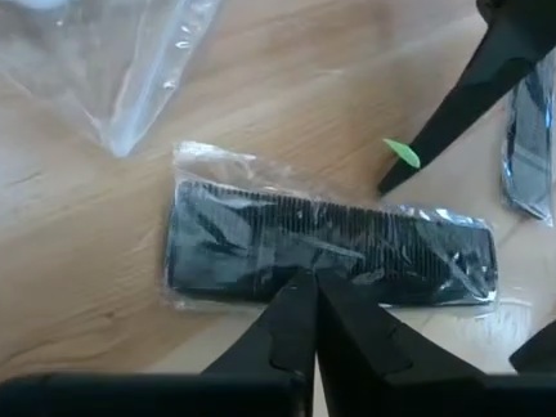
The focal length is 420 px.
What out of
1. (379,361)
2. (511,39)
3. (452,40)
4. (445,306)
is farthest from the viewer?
(452,40)

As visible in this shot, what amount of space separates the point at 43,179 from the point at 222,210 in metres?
0.04

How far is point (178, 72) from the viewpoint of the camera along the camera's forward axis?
10.7 centimetres

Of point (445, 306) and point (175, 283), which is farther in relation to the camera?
point (445, 306)

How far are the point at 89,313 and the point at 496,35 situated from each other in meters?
0.13

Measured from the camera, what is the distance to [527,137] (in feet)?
0.62

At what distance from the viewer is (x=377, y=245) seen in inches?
5.08

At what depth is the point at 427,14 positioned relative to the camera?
6.46 inches

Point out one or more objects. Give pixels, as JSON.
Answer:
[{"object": "clear wrapper", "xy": [331, 246]}]

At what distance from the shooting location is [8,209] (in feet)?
0.28

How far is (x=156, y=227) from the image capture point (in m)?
0.10

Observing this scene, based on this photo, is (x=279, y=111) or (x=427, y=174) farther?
(x=427, y=174)

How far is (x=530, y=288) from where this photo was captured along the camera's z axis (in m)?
0.18

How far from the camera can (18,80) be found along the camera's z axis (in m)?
0.09

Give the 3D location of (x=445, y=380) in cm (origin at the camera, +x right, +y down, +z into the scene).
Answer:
(1.7, 1.7, 4.1)

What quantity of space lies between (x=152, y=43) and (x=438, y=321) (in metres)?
0.13

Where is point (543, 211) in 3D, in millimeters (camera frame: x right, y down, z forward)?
(122, 2, 189)

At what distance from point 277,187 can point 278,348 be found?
0.200 feet
